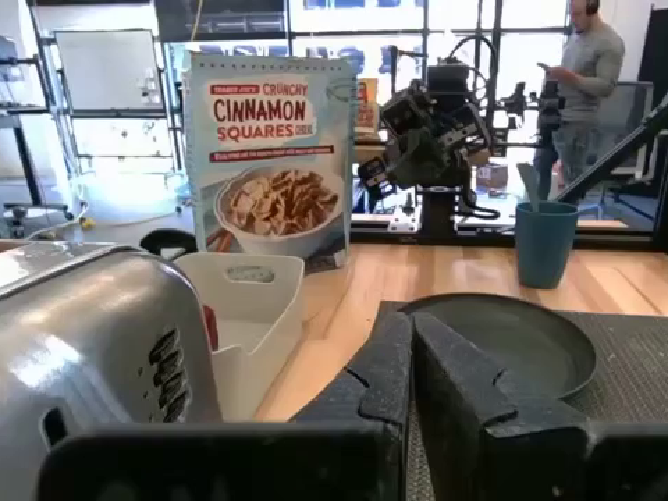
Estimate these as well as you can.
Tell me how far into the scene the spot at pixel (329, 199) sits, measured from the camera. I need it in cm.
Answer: 63.9
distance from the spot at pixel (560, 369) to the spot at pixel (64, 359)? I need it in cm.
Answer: 38.9
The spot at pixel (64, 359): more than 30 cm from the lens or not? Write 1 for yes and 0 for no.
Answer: 0
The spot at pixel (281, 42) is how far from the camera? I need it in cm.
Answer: 466.4
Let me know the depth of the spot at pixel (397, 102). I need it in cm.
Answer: 57.5
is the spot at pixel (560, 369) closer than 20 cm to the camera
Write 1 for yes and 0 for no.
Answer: 0
